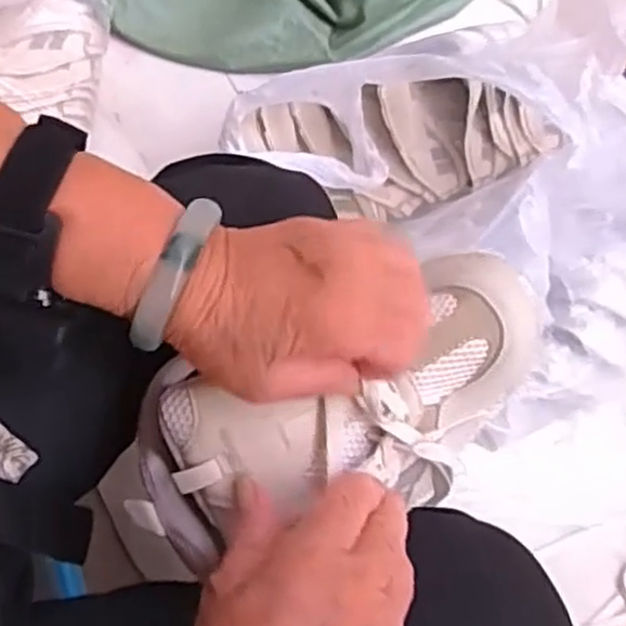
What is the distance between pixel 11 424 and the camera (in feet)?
1.182

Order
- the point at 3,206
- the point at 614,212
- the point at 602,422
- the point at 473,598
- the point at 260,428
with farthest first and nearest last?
the point at 602,422 → the point at 614,212 → the point at 473,598 → the point at 260,428 → the point at 3,206

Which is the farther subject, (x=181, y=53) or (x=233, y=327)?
(x=181, y=53)

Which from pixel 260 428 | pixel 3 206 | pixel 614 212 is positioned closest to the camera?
pixel 3 206

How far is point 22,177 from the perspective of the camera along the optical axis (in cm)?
26.7

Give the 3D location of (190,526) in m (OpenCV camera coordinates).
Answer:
(-0.060, 0.100, 0.363)

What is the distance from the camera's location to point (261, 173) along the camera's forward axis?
1.440ft

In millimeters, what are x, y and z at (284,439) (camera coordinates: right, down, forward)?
(-15, 56, 351)

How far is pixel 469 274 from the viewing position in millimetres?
378

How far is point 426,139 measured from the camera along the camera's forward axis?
2.589ft

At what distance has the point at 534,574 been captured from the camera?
1.322 feet

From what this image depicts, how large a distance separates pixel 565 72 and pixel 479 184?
0.306 meters

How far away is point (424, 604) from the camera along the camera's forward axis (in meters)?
0.402

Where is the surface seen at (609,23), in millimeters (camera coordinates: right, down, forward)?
(202, -202, 540)

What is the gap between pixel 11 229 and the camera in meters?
0.263

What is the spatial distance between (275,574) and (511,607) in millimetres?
163

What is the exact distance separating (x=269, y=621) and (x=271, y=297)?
0.380ft

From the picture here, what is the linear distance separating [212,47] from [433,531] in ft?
2.274

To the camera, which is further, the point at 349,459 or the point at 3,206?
the point at 349,459

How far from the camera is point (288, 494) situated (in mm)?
353

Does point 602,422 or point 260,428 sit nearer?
point 260,428

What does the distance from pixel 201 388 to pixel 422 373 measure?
0.345ft

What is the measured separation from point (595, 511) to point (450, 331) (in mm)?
532
